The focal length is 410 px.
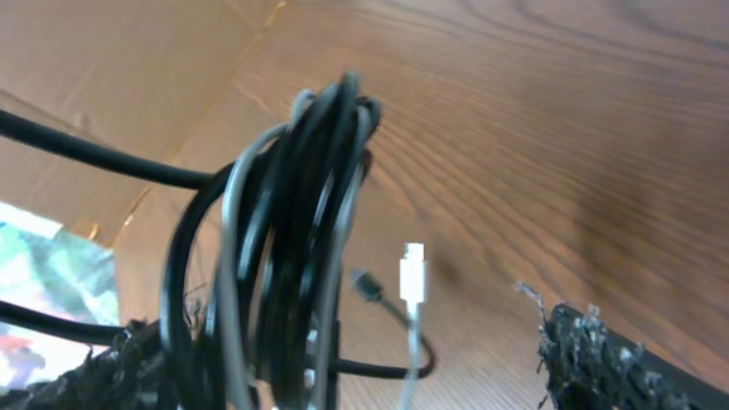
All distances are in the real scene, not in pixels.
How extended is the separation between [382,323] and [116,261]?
71.2 centimetres

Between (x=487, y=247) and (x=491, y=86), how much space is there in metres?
0.166

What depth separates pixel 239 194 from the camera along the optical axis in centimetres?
10.1

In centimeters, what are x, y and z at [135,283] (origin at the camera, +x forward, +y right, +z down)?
(71.8, -41.0, 14.0)

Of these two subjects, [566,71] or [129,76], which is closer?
[566,71]

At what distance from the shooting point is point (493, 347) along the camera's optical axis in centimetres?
28.5

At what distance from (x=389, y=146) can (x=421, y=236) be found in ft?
0.409

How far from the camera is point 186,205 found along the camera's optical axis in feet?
2.387

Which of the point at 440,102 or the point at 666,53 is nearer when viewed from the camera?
the point at 666,53

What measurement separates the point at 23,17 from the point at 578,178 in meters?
0.889

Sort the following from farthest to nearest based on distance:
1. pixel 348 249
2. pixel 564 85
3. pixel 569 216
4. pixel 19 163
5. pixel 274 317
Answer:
1. pixel 19 163
2. pixel 348 249
3. pixel 564 85
4. pixel 569 216
5. pixel 274 317

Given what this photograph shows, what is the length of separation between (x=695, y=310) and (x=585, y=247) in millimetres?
66

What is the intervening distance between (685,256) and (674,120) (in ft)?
0.318

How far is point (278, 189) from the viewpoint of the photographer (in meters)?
0.100

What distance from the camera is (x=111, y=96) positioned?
79.9 centimetres

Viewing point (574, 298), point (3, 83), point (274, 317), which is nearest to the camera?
point (274, 317)

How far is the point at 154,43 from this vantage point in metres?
0.797

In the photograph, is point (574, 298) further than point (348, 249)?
No

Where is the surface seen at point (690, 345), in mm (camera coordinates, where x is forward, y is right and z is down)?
(222, 174, 75)

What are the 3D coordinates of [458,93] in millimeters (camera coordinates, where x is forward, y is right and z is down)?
(418, 95, -113)

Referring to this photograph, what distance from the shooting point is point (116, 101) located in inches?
31.78

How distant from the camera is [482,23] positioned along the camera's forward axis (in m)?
0.443

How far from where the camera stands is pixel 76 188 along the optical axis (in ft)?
2.729
